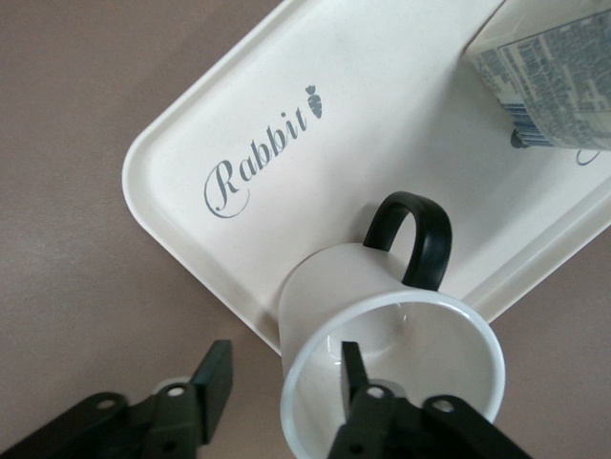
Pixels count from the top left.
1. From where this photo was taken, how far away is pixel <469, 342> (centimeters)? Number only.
17
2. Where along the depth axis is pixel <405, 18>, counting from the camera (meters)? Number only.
0.19
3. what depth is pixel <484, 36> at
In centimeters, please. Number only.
19
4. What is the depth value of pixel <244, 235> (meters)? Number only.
0.21
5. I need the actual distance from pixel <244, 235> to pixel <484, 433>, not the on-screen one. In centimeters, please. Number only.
15
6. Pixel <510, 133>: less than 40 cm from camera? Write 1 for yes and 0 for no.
1
